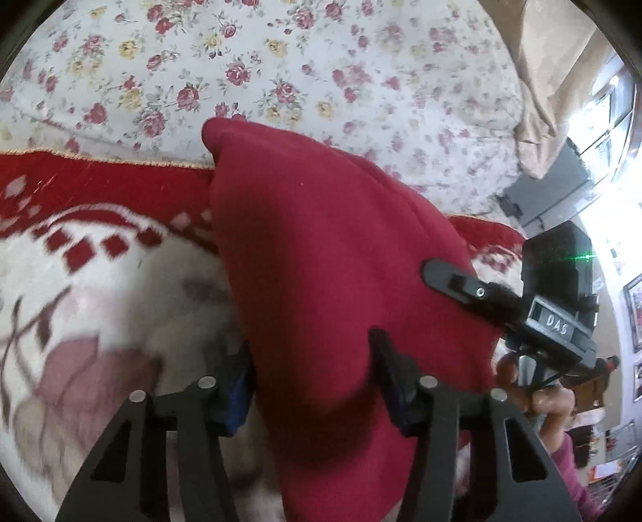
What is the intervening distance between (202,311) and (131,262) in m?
0.069

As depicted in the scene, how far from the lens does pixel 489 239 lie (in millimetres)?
480

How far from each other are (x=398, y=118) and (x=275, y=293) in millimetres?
370

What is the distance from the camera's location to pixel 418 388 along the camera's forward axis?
7.3 centimetres

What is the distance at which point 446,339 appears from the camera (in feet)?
0.430

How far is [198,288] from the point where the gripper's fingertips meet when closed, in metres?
0.096

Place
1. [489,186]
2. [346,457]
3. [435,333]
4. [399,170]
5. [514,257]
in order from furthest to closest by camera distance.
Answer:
[489,186]
[514,257]
[399,170]
[435,333]
[346,457]

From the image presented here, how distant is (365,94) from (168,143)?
0.882ft

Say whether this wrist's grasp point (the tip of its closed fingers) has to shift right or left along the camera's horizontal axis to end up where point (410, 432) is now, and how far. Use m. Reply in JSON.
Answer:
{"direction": "right", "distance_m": 0.030}

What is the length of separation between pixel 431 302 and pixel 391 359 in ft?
0.212

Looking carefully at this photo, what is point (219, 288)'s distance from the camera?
17.5cm

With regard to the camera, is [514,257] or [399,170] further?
[514,257]

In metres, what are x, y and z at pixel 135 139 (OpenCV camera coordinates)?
(-0.204, -0.146, 0.190)

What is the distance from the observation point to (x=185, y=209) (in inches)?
7.92

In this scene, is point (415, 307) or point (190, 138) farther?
point (190, 138)

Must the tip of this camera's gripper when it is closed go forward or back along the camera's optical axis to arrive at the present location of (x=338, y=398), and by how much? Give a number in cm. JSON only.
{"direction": "back", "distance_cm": 4.1}

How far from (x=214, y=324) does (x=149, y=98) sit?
9.68 inches

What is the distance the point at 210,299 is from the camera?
166mm

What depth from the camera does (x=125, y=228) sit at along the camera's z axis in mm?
156

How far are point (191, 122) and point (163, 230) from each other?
13.5 cm

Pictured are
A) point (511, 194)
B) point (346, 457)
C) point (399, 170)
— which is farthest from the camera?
point (511, 194)

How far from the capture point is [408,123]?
13.51 inches

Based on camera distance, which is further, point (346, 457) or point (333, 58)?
point (333, 58)

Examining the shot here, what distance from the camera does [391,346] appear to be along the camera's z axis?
0.326 feet

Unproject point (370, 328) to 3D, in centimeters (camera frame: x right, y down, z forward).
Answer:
(2.5, 2.8, 11.2)

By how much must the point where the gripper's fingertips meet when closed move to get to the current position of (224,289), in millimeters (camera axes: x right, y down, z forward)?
(-70, -20, 46)

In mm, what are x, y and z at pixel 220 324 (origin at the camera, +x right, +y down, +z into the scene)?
(-67, 38, 159)
